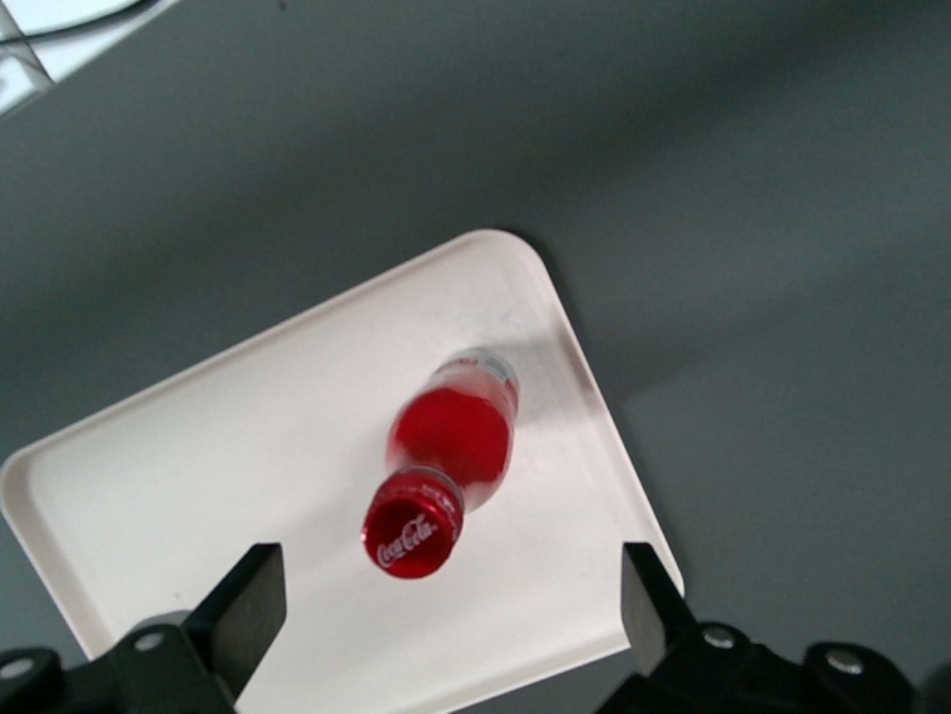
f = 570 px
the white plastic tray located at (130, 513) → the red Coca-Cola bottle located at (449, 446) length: 266 millimetres
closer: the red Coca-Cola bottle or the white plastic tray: the red Coca-Cola bottle
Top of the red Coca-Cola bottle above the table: 166 millimetres
